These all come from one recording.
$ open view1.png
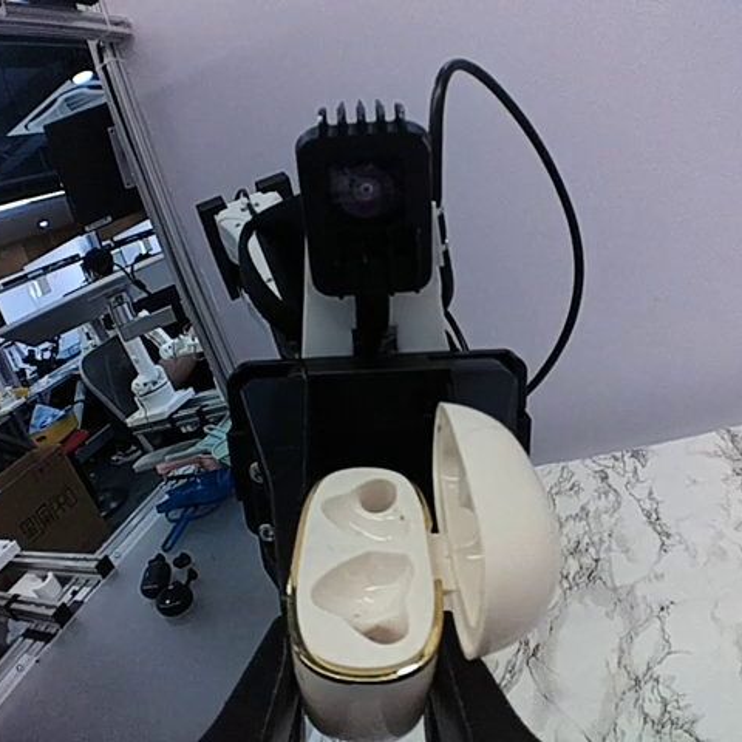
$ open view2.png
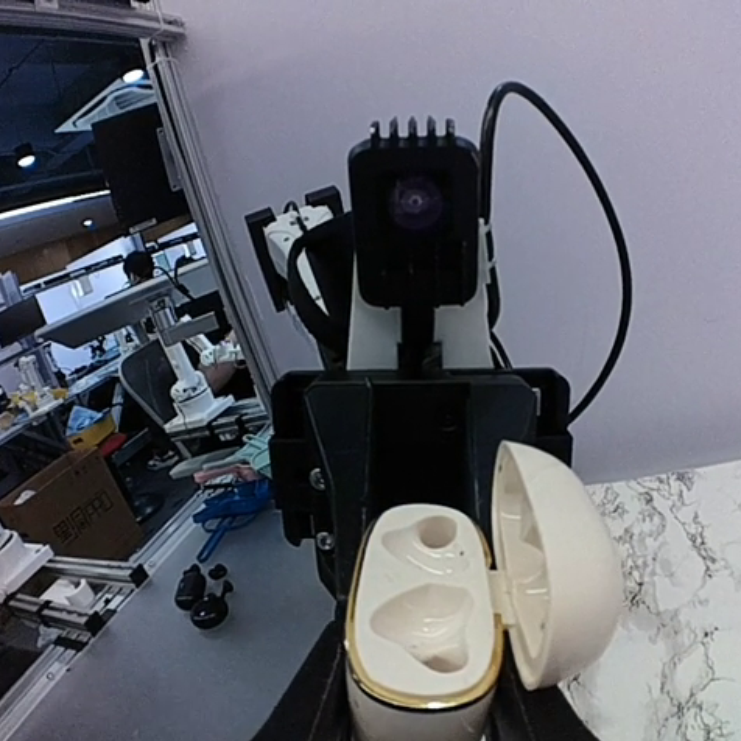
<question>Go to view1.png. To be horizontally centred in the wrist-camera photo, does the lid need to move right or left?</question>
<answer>left</answer>
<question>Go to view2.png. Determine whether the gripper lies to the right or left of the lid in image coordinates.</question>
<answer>left</answer>
